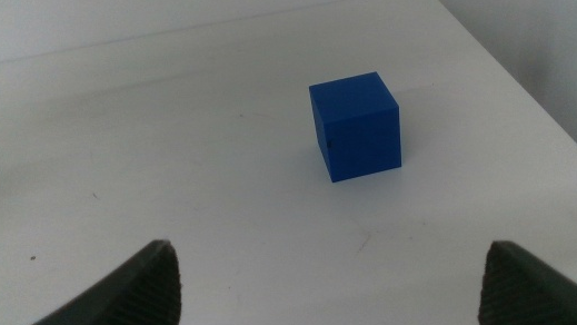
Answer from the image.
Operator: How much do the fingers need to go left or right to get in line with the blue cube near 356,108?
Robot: Best guess: 2.7 cm right.
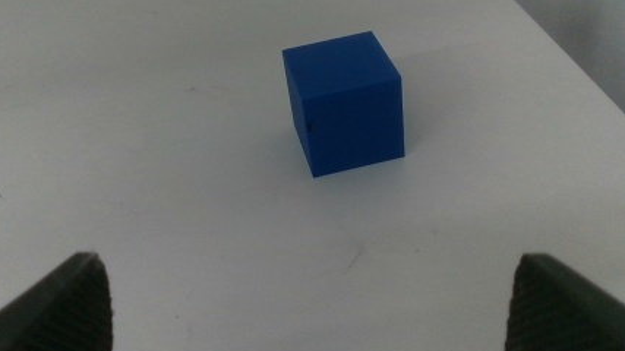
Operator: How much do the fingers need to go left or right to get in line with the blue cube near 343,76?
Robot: Best guess: 2.7 cm right.
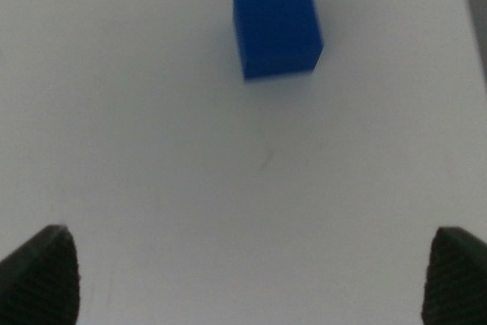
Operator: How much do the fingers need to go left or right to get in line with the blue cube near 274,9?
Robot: Best guess: 2.7 cm right.
